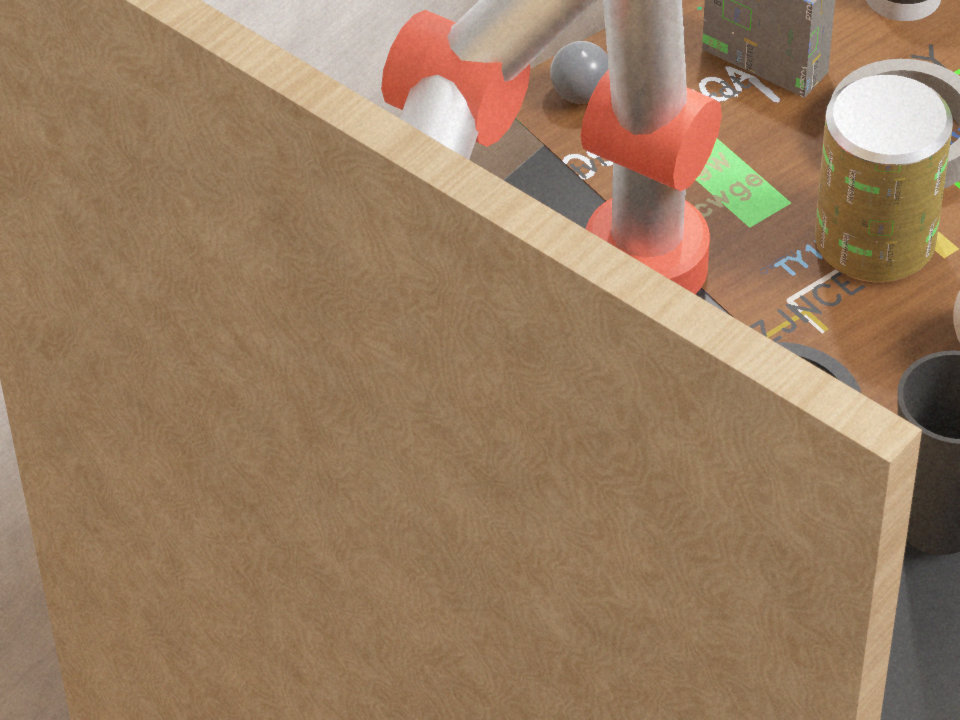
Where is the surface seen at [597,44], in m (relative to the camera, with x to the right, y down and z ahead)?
(0.076, -0.205, 2.016)

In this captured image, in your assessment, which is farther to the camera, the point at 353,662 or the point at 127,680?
the point at 127,680

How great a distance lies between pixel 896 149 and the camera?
1.80 m

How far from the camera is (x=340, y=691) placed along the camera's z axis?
158.2 centimetres

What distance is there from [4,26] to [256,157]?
0.16m

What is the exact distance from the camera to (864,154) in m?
1.80

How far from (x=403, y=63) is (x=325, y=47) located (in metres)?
0.65

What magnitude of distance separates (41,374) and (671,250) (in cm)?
43.2

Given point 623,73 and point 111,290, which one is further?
point 623,73

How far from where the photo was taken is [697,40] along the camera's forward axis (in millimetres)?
2017

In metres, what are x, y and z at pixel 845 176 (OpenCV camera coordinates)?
(0.214, -0.108, 1.817)

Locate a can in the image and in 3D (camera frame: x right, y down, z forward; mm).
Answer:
(882, 177), at (234, -106, 1803)

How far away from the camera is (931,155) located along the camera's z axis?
179.9 cm

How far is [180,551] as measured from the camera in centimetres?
161.0

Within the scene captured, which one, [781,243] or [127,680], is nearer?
[127,680]

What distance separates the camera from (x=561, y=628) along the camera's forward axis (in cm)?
138.1

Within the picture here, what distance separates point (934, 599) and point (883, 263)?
23.4 centimetres

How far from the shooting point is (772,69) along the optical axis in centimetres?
198.1
